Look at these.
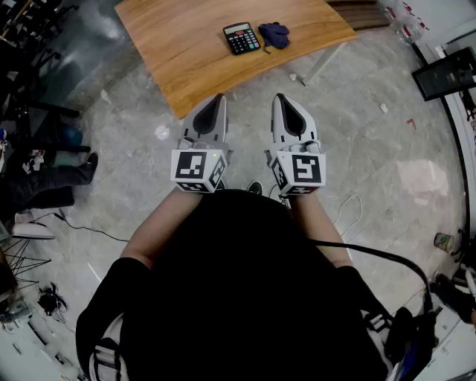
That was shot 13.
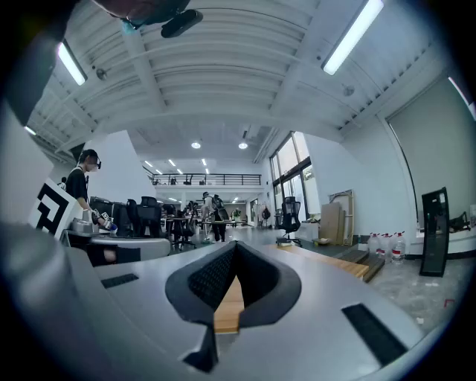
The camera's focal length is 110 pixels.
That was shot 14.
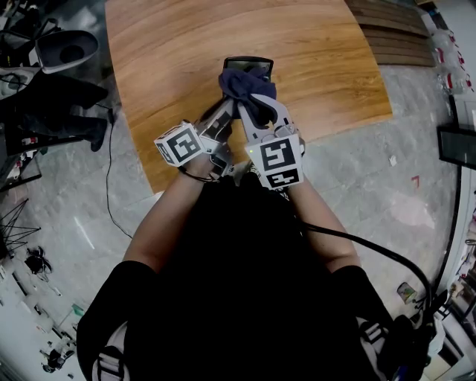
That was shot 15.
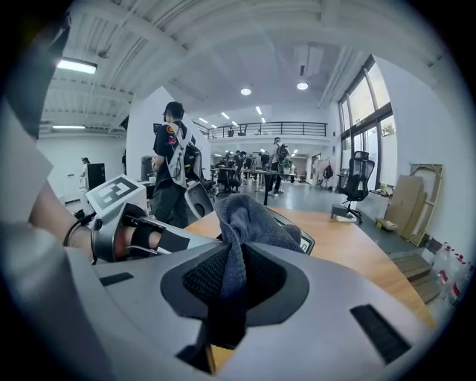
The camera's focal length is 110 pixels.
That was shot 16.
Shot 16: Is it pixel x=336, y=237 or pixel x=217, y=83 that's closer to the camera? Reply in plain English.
In the depth comparison of pixel x=336, y=237 and pixel x=217, y=83, the closer one is pixel x=336, y=237.
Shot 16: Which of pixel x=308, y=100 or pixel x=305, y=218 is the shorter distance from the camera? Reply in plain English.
From the camera's viewpoint, the closer of pixel x=308, y=100 and pixel x=305, y=218 is pixel x=305, y=218.
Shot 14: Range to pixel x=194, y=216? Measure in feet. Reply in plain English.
Pixel x=194, y=216 has a depth from the camera of 9.1 ft.
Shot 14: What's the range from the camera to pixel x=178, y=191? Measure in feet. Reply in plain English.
The photo places pixel x=178, y=191 at a depth of 20.0 ft.
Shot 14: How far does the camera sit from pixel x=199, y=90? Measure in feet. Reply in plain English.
The scene depth at pixel x=199, y=90 is 4.4 ft.
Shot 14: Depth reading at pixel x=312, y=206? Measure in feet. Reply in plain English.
The range from the camera to pixel x=312, y=206 is 11.3 ft.
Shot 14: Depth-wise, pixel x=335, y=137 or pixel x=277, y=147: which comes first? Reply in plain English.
For pixel x=335, y=137 versus pixel x=277, y=147, closer to the camera is pixel x=335, y=137.
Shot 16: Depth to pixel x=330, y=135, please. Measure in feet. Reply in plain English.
The depth of pixel x=330, y=135 is 13.9 ft.
